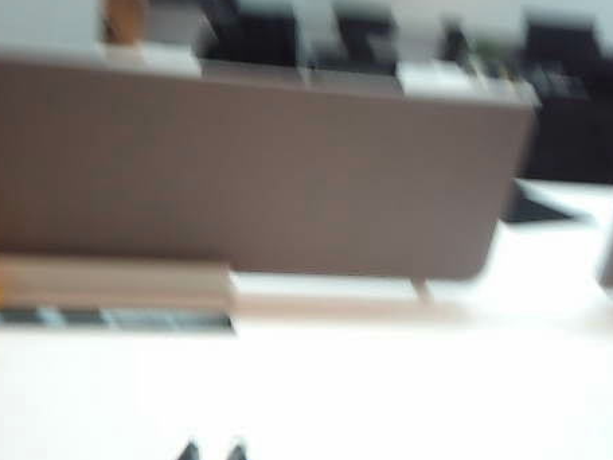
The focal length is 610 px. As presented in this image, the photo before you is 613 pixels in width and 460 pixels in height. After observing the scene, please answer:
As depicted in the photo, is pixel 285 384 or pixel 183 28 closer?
pixel 285 384

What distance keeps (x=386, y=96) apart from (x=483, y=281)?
1.350 feet

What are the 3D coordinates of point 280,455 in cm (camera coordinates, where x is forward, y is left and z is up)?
(61.9, 2.7, -22.7)

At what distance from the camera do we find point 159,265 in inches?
34.58

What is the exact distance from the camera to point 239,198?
2.882 ft

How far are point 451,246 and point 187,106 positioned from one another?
1.521 feet

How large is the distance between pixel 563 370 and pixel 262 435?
441 millimetres

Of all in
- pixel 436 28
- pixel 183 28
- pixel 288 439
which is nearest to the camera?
pixel 288 439

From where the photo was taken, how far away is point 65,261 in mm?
846

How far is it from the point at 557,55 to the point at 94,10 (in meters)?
3.02

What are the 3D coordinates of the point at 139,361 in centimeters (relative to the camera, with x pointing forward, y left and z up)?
(73.6, 20.4, -16.0)

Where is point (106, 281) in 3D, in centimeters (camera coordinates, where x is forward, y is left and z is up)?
(85.8, 28.5, -7.4)

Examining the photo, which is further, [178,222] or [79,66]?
[178,222]

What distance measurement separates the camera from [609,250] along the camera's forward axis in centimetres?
104.4

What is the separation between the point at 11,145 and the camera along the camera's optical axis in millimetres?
790

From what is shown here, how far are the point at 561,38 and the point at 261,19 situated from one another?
230.7 centimetres

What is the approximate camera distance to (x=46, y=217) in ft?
2.75

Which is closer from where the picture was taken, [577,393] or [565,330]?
[577,393]

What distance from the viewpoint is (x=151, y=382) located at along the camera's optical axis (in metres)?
0.70

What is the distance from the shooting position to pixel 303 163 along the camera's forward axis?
2.868 feet

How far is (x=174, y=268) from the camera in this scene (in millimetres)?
875

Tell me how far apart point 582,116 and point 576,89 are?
0.478ft

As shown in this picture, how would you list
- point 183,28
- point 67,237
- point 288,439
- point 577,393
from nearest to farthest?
point 288,439
point 577,393
point 67,237
point 183,28
